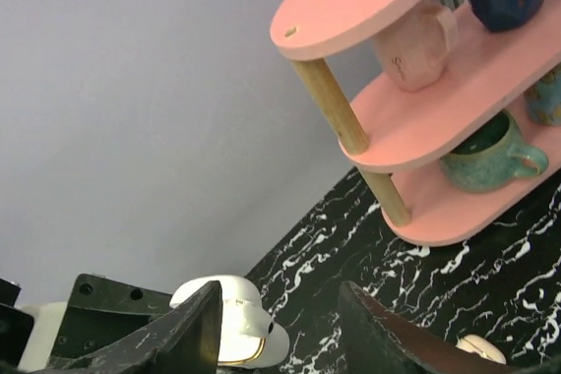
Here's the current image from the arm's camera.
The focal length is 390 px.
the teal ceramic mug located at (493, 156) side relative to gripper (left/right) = right
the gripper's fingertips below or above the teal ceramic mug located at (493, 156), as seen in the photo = below
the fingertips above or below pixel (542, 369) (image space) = above
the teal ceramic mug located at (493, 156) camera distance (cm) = 48
